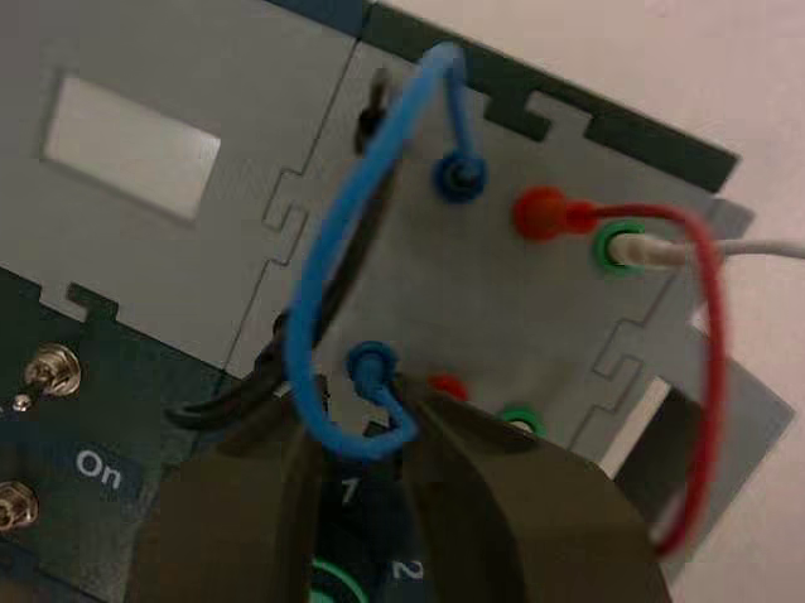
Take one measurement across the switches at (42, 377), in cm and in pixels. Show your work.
Actual size ≈ 1.4 cm
Endpoints: (34, 353), (49, 395)
Size in pixels = √((49 − 34)² + (395 − 353)²) = 45 px
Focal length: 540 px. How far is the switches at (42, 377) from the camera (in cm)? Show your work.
Distance from the camera = focal length × actual size / size in pixels = 540 × 1.4 / 45 = 16.8 cm
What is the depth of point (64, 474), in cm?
17.8
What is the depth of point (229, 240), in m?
0.153
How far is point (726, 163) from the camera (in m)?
0.133
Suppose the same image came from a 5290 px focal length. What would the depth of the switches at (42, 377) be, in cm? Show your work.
Distance from the camera = focal length × actual size / size in pixels = 5290 × 1.4 / 45 = 164.6 cm
